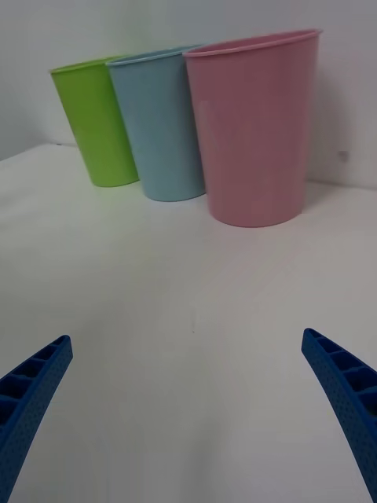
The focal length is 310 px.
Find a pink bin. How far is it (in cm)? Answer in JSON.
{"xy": [251, 114], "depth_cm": 35.1}
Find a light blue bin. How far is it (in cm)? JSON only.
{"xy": [155, 102], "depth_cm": 44.8}
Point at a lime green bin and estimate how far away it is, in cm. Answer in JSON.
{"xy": [88, 97], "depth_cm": 53.8}
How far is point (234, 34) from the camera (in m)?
0.485
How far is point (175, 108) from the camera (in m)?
0.455
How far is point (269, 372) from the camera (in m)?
0.261
